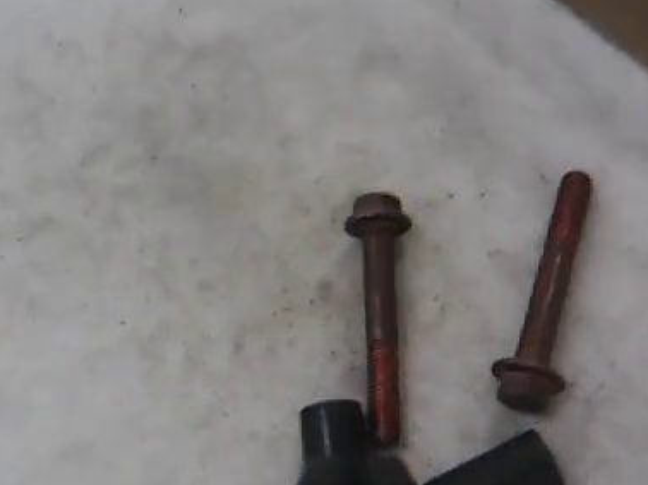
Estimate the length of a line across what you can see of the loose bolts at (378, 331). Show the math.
Actual size ≈ 7.4 cm
Edge pixels: (378, 192), (378, 444)
Size in pixels = 444 − 192 = 252 px
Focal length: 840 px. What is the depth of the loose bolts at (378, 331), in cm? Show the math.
Depth = focal length × actual size / size in pixels = 840 × 7.4 / 252 = 24.7 cm
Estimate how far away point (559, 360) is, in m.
0.24
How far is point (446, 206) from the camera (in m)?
0.26
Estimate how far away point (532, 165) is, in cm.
26.0
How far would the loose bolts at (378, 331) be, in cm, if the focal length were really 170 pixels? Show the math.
Depth = focal length × actual size / size in pixels = 170 × 7.4 / 252 = 5.0 cm
